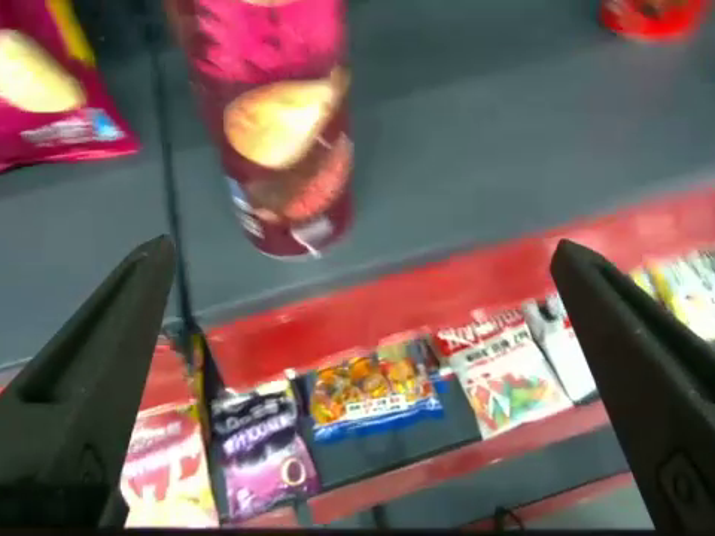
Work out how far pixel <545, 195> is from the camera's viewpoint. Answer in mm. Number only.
279
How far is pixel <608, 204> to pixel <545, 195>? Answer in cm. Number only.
3.3
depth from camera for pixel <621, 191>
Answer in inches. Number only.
11.0
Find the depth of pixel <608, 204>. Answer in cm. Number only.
27.5
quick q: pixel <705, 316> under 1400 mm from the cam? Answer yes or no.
Yes.
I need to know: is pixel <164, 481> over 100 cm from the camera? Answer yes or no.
No.
